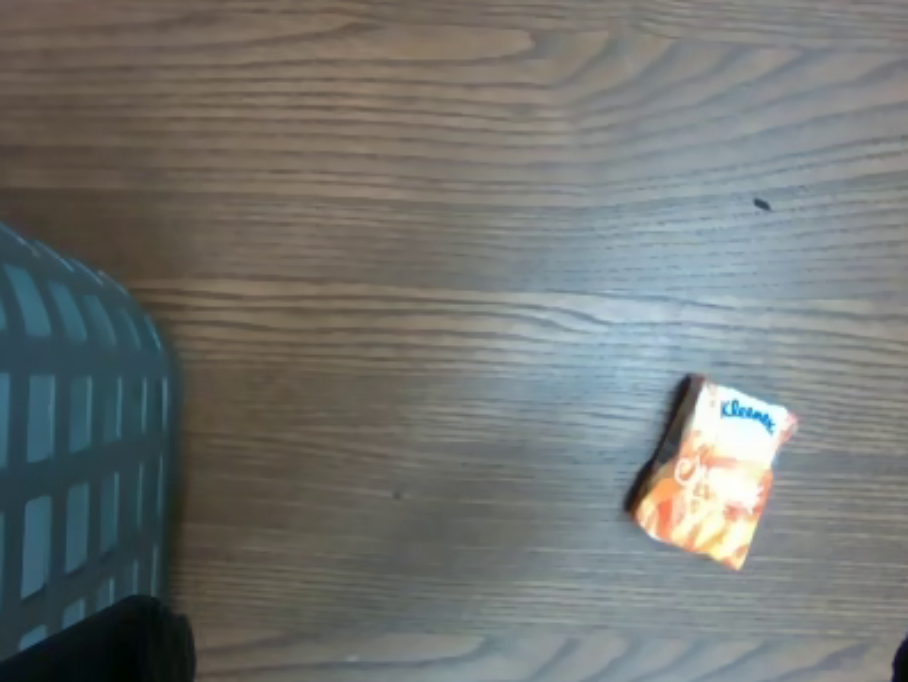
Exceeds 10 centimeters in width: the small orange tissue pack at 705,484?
No
